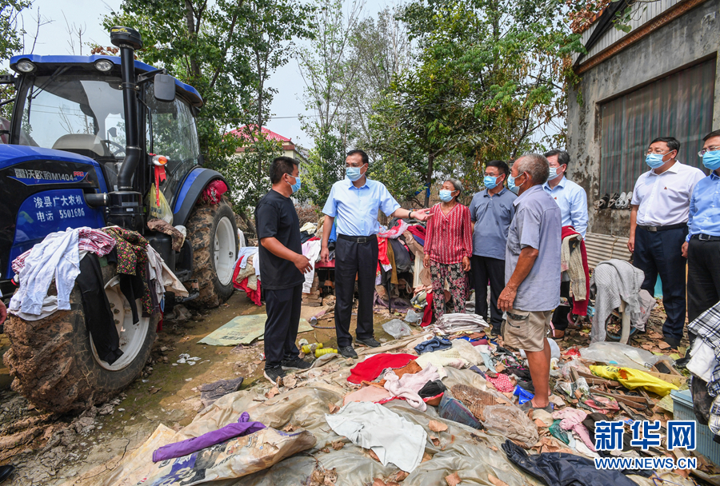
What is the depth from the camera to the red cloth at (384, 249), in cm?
514.1
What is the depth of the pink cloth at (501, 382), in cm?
301.0
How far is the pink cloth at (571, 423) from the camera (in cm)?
249.8
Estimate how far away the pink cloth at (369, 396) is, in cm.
265.8
